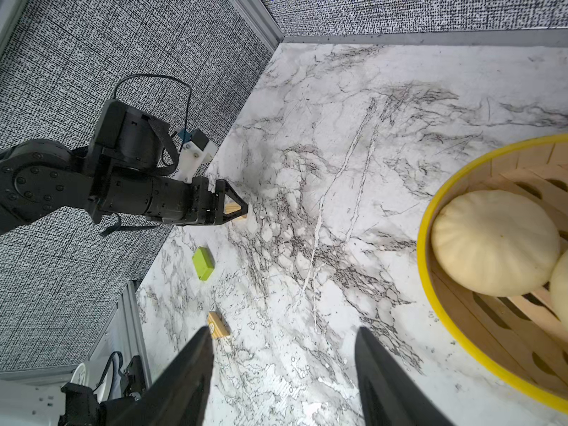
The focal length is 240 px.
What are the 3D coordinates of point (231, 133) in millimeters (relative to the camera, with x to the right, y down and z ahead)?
(-128, -182, 575)

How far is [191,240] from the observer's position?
0.544 m

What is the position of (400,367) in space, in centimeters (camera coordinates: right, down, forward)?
(3.5, 4.3, 7.2)

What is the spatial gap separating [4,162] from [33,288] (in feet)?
1.677

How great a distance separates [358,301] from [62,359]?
0.854 metres

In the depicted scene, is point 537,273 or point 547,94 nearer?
point 537,273

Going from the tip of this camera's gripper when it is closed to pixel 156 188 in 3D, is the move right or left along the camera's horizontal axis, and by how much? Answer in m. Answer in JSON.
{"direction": "left", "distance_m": 0.170}

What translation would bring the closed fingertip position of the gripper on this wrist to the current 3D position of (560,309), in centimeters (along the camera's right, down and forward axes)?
(17.2, 0.8, 5.3)

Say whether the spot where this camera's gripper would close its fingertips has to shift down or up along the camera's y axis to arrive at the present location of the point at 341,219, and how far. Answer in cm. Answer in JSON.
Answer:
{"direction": "up", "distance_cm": 4.0}

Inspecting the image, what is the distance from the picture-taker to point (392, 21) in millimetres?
369

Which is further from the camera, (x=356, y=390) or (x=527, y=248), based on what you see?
(x=356, y=390)

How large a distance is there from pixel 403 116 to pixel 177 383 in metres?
0.346

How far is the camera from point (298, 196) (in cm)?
38.2

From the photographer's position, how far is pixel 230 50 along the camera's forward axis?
0.576 meters

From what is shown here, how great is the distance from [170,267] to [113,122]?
37.7cm

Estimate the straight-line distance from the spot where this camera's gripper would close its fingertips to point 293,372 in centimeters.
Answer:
24.8

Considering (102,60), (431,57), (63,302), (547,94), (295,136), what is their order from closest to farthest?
(547,94)
(431,57)
(295,136)
(102,60)
(63,302)

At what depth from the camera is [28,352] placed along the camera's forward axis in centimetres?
61.5

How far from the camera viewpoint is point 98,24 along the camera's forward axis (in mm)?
430

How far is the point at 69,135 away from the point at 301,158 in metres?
0.473

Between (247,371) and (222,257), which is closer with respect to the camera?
(247,371)

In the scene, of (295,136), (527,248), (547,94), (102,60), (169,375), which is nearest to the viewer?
(169,375)

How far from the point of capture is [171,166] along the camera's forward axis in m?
0.314

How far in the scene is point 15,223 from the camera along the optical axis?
239 millimetres

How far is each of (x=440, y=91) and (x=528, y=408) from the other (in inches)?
11.62

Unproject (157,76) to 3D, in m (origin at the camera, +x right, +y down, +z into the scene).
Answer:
(-0.268, -0.273, 0.498)

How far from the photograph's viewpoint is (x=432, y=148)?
27.4 centimetres
